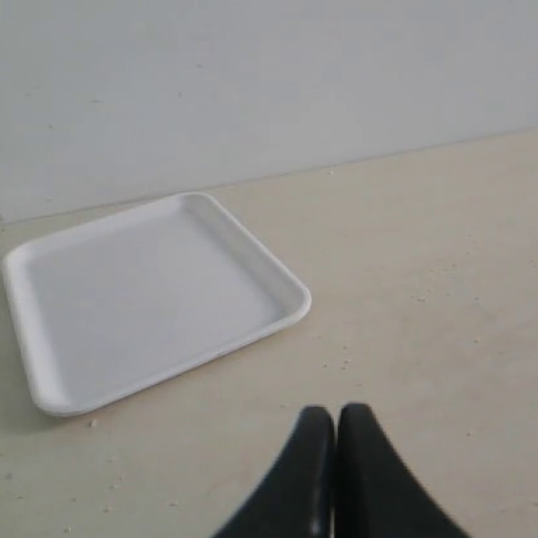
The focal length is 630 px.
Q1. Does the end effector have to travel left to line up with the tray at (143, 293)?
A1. Yes

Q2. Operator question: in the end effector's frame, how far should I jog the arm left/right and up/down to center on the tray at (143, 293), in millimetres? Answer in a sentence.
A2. The gripper should go 153 mm to the left and 116 mm down.

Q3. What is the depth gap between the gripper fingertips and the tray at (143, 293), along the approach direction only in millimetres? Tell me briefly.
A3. The tray at (143, 293): 375 mm.

